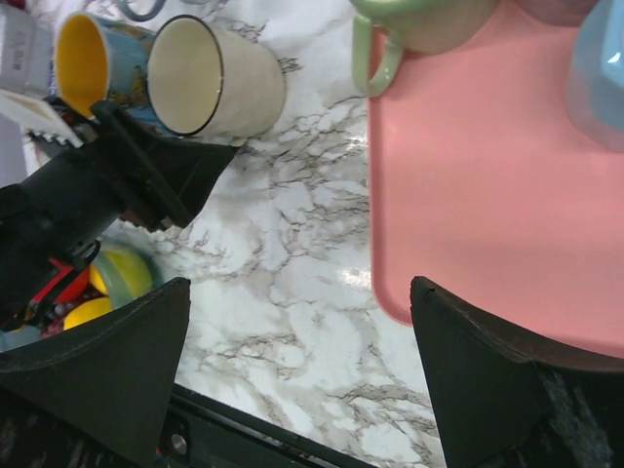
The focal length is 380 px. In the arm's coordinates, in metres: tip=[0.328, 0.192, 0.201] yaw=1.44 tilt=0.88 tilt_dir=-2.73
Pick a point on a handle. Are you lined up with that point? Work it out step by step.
Handle: at (373, 87)
Going straight down, the gripper lands at: (429, 230)
Error right in the picture ≈ -0.035 m
Error up in the picture ≈ 0.106 m
Picture right, in the arm's axes = (cos(yaw), sin(yaw)) = (cos(1.44), sin(1.44)) = (0.130, 0.991)
Picture up, in the arm's axes = (-sin(yaw), cos(yaw)) = (-0.991, 0.130)
Move = error right × picture right + error up × picture up = -0.035 × (0.130, 0.991) + 0.106 × (-0.991, 0.130) = (-0.110, -0.021) m
New position = tip + move = (0.328, 0.192) + (-0.110, -0.021) = (0.218, 0.171) m
Length of the move = √((-0.110)² + (-0.021)²) = 0.112 m
Lined up (within 0.02 m)? 0.112 ≥ 0.02, so no
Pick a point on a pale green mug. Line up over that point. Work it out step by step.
Pale green mug: at (423, 26)
Going straight down, the gripper lands at: (429, 230)
Error right in the picture ≈ 0.009 m
Error up in the picture ≈ 0.131 m
Picture right, in the arm's axes = (cos(yaw), sin(yaw)) = (cos(1.44), sin(1.44)) = (0.130, 0.991)
Picture up, in the arm's axes = (-sin(yaw), cos(yaw)) = (-0.991, 0.130)
Move = error right × picture right + error up × picture up = 0.009 × (0.130, 0.991) + 0.131 × (-0.991, 0.130) = (-0.129, 0.026) m
New position = tip + move = (0.328, 0.192) + (-0.129, 0.026) = (0.199, 0.218) m
Length of the move = √((-0.129)² + 0.026²) = 0.132 m
Lined up already (within 0.02 m)? 0.132 ≥ 0.02, so no
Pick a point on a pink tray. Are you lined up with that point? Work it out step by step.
Pink tray: at (497, 202)
Going straight down, the gripper lands at: (429, 230)
Error right in the picture ≈ 0.048 m
Error up in the picture ≈ 0.024 m
Picture right, in the arm's axes = (cos(yaw), sin(yaw)) = (cos(1.44), sin(1.44)) = (0.130, 0.991)
Picture up, in the arm's axes = (-sin(yaw), cos(yaw)) = (-0.991, 0.130)
Move = error right × picture right + error up × picture up = 0.048 × (0.130, 0.991) + 0.024 × (-0.991, 0.130) = (-0.018, 0.051) m
New position = tip + move = (0.328, 0.192) + (-0.018, 0.051) = (0.310, 0.243) m
Length of the move = √((-0.018)² + 0.051²) = 0.054 m
Lined up (within 0.02 m)? 0.054 ≥ 0.02, so no
